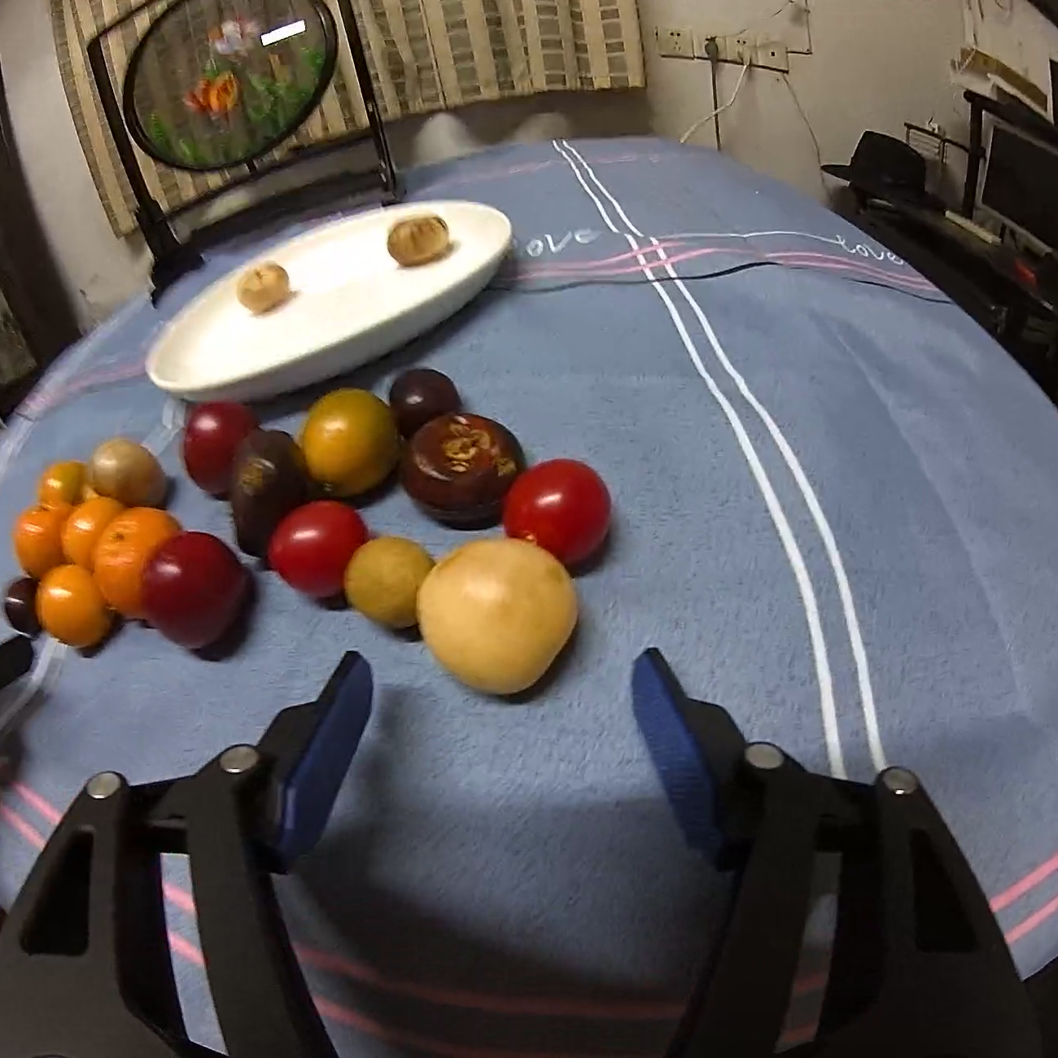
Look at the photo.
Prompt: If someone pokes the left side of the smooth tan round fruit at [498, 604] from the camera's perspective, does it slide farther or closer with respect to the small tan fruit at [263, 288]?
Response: farther

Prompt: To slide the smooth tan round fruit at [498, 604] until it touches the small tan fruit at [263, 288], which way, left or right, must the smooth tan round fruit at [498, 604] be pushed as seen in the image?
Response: left

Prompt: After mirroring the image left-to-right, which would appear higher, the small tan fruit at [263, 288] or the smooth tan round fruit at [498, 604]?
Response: the small tan fruit

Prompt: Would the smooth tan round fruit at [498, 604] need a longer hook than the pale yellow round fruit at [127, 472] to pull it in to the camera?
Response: no

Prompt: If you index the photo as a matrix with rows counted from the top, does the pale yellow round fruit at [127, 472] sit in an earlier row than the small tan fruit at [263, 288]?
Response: no

